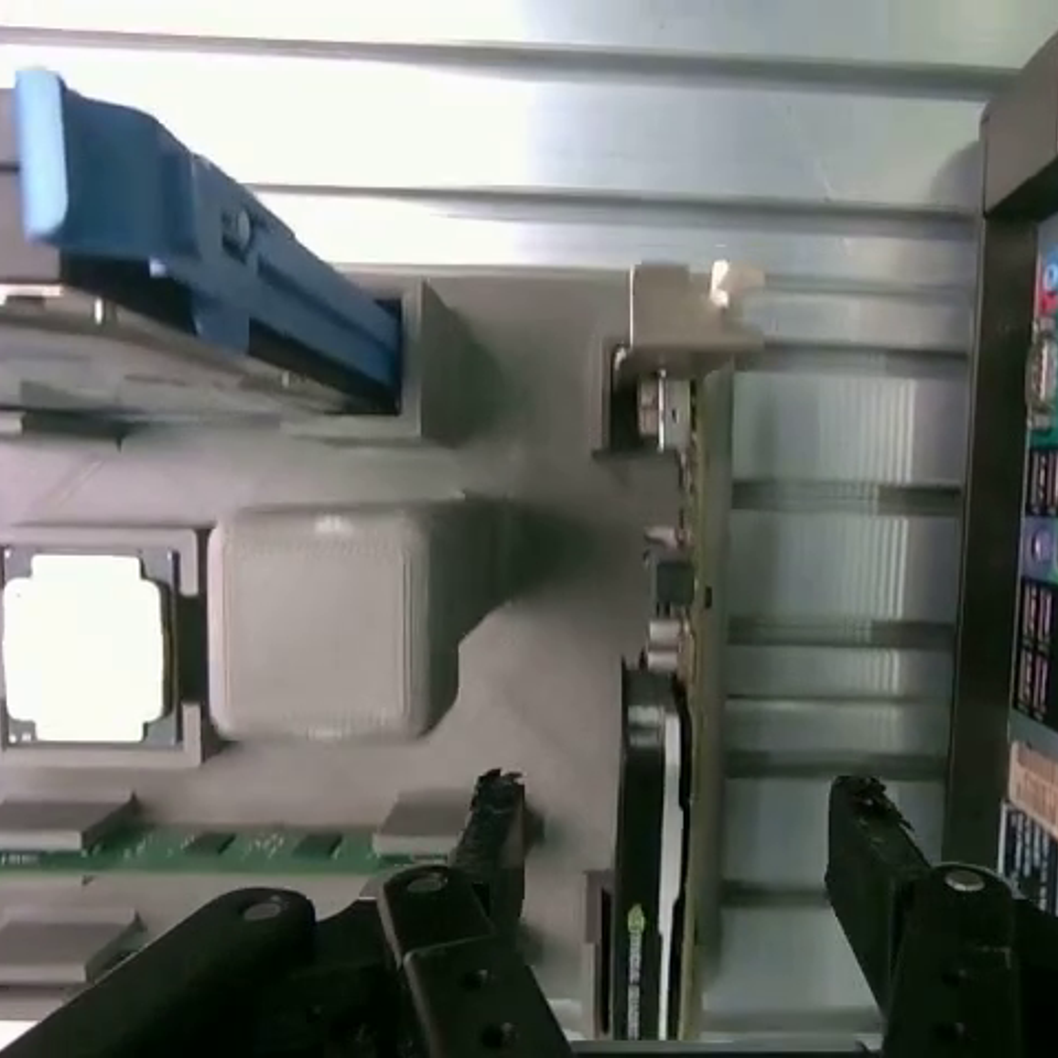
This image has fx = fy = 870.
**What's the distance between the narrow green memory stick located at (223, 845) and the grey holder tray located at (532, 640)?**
0.101m

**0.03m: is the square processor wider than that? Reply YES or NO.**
YES

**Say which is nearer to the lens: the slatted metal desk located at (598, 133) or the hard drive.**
the hard drive

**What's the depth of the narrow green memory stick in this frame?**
0.236m

